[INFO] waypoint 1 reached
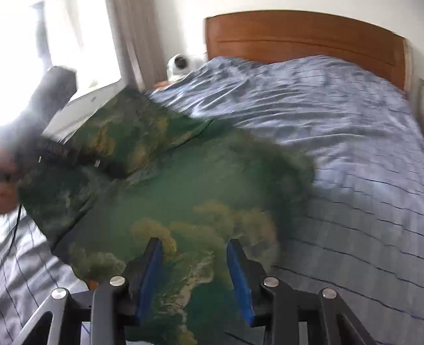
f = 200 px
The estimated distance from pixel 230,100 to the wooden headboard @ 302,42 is 103.5 cm.
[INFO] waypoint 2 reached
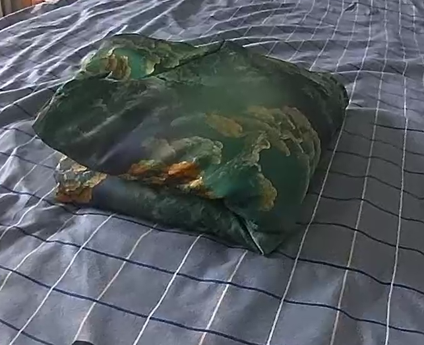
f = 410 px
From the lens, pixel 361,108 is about 64.8 cm away.
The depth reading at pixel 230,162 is 36.5 cm.
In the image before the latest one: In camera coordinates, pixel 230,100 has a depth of 82.3 cm.
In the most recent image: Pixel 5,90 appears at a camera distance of 67.9 cm.
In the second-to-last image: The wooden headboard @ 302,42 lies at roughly 120.8 cm from the camera.
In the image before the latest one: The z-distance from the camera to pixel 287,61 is 135.3 cm.
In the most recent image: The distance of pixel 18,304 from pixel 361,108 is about 58.3 cm.
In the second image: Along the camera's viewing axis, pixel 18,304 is 32.2 cm out.
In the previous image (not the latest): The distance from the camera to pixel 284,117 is 62.4 cm.
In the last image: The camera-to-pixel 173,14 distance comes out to 107.1 cm.
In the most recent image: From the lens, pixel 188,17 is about 107.9 cm away.
